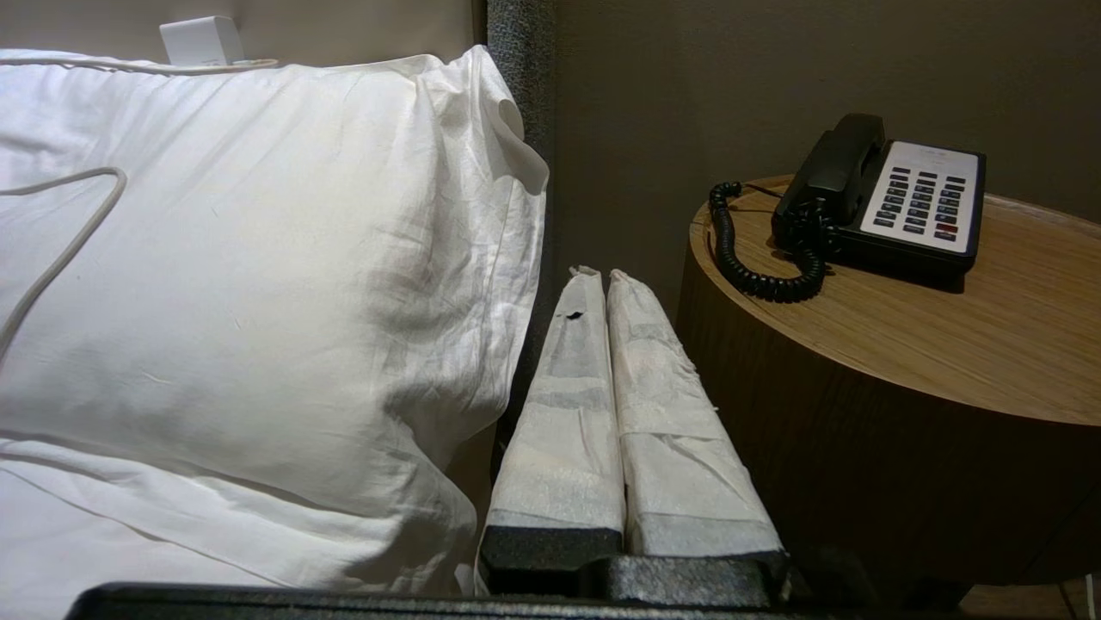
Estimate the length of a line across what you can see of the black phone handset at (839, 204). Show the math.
True span ≈ 23.6 cm
Edge pixels: (713, 225), (981, 182)
Span in the image = √((981 − 713)² + (225 − 182)²) = 271 px
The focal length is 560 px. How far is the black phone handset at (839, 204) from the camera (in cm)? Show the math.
Distance from the camera = focal length × true span / span in the image = 560 × 23.6 / 271 = 48.8 cm
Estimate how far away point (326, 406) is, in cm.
27.5
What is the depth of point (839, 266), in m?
0.469
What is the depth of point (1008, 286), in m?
0.444
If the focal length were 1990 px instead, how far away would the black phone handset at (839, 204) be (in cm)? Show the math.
Distance from the camera = focal length × true span / span in the image = 1990 × 23.6 / 271 = 173.3 cm
